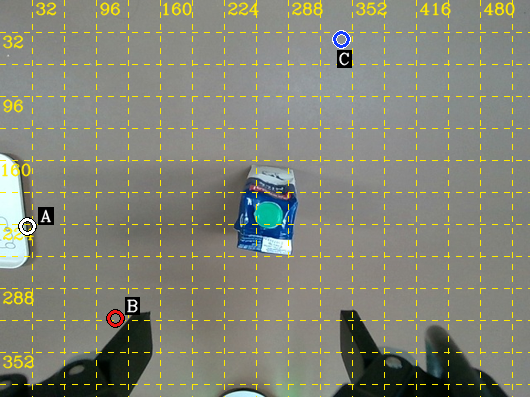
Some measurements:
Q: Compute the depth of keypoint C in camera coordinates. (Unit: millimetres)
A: about 529 mm
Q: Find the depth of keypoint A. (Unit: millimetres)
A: about 606 mm
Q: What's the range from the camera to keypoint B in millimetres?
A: about 651 mm
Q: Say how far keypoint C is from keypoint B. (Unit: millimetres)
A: about 681 mm
